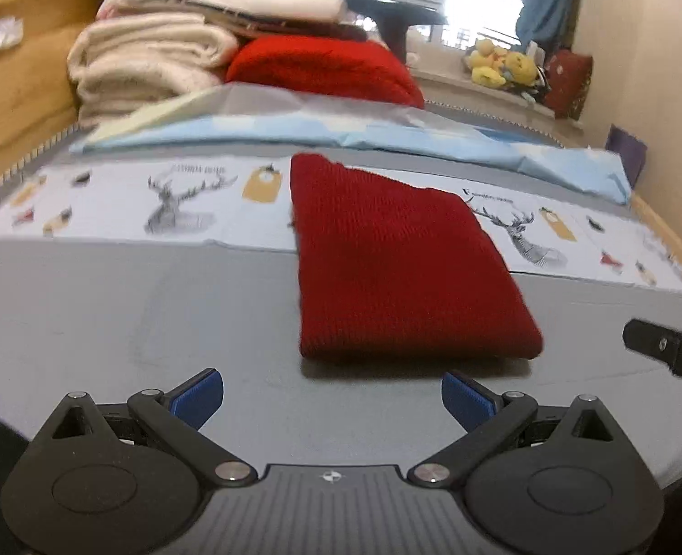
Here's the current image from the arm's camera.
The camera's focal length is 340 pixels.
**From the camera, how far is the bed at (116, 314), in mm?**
~338 mm

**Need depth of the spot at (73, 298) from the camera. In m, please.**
~0.344 m

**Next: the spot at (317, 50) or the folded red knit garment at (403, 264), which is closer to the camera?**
the folded red knit garment at (403, 264)

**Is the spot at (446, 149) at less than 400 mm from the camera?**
nope

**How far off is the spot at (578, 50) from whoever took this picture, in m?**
~1.159 m

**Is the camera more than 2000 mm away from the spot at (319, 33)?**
nope

